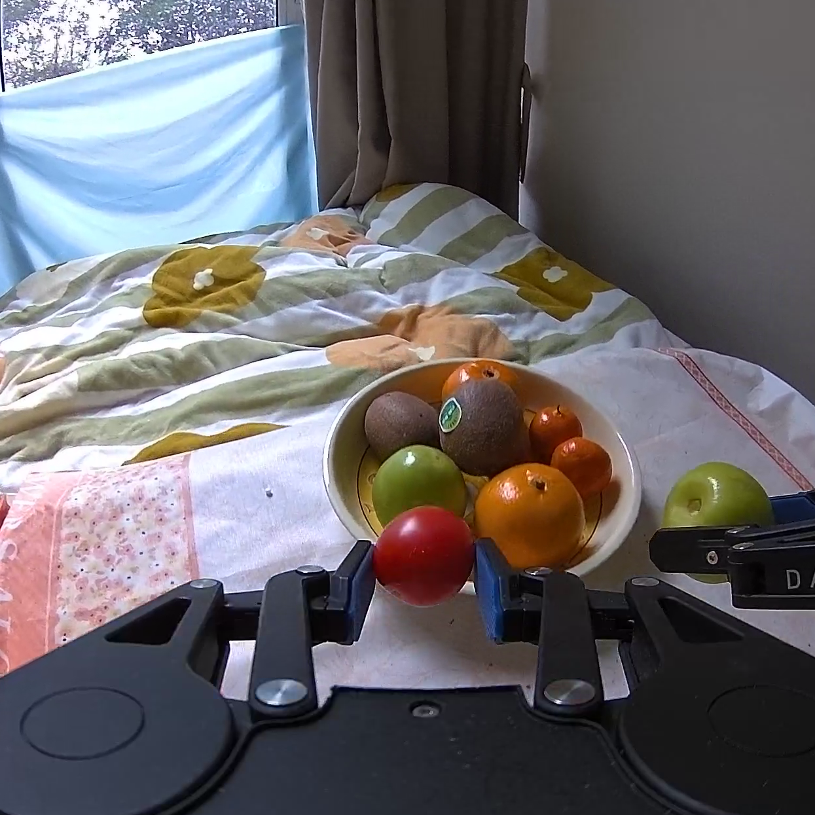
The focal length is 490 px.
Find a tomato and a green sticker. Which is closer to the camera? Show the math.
Tomato: pixel (424, 552), depth ~ 13.7 cm
Green sticker: pixel (450, 419), depth ~ 28.5 cm
Compare the depths: 13.7 < 28.5
Closer: tomato
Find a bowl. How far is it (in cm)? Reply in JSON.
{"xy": [351, 467], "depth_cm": 31.6}
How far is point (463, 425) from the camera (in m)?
0.278
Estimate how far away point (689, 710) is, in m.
0.053
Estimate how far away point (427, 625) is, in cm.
25.4
